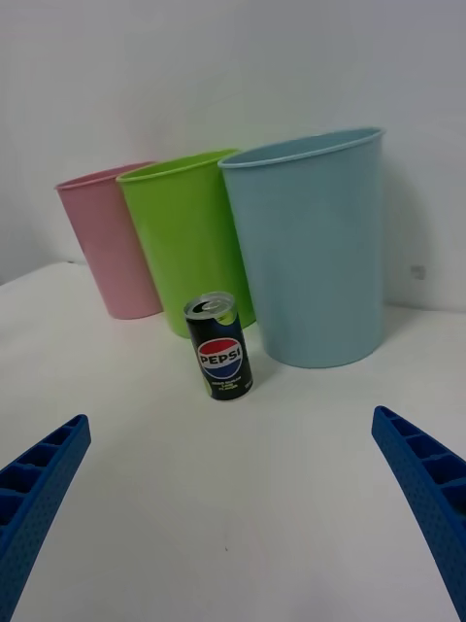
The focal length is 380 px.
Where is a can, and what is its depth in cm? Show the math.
Location: (214, 327)
Endpoints: (206, 293), (232, 399)
Size in the image = sqrt((232 - 206)**2 + (399 - 293)**2) = 109 px
Physical size ~ 11.3 cm
Depth = focal length * physical size / size in the image = 380 * 11.3 / 109 = 39.4 cm
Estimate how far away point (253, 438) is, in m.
0.350
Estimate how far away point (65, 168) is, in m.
0.790
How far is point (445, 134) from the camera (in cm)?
37.5
